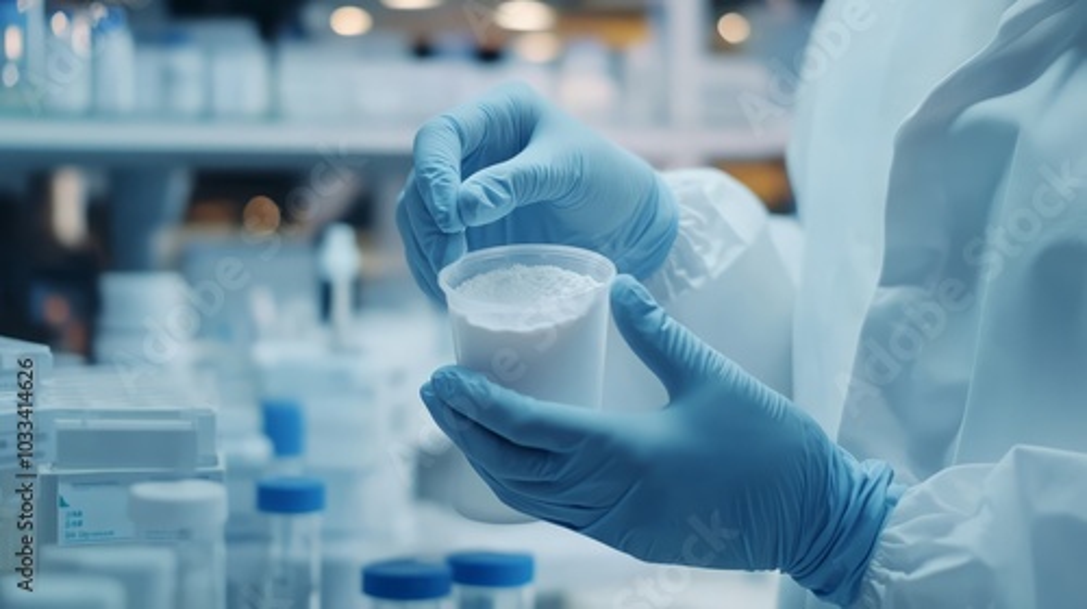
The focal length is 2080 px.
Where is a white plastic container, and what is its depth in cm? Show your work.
Location: (529, 333)
Edges: (488, 520), (548, 246)
Size in pixels = √((548 - 488)² + (520 - 246)²) = 280 px
Actual size ≈ 11.1 cm
Distance from the camera = focal length × actual size / size in pixels = 2080 × 11.1 / 280 = 82.5 cm
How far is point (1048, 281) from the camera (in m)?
0.85
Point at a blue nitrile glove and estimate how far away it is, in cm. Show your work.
Location: (529, 188)
Edges: (409, 177), (675, 203)
Size in pixels = √((675 - 409)² + (203 - 177)²) = 267 px
Actual size ≈ 11.8 cm
Distance from the camera = focal length × actual size / size in pixels = 2080 × 11.8 / 267 = 91.9 cm
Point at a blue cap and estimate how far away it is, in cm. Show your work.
Location: (407, 579)
Edges: (364, 579), (451, 579)
Size in pixels = 451 - 364 = 87 px
Actual size ≈ 3.9 cm
Distance from the camera = focal length × actual size / size in pixels = 2080 × 3.9 / 87 = 93.2 cm
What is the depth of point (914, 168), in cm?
90.4
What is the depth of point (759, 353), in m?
1.00
